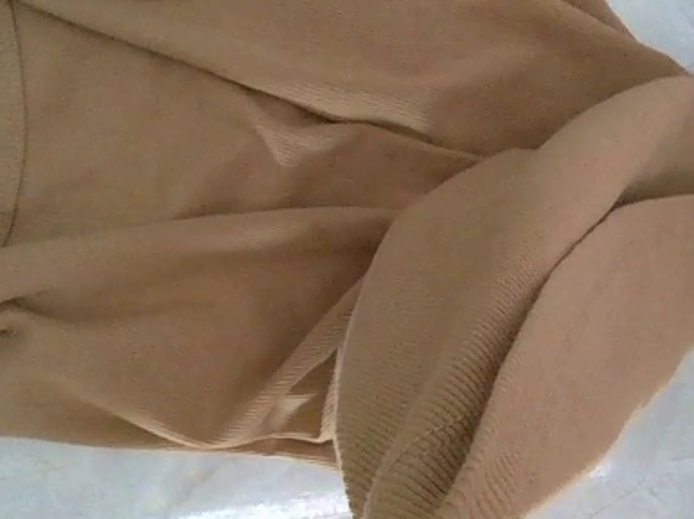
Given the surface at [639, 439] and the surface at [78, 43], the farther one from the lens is the surface at [639, 439].
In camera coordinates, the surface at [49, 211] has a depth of 27.5 centimeters.
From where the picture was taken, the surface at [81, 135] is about 27.6 centimeters away.
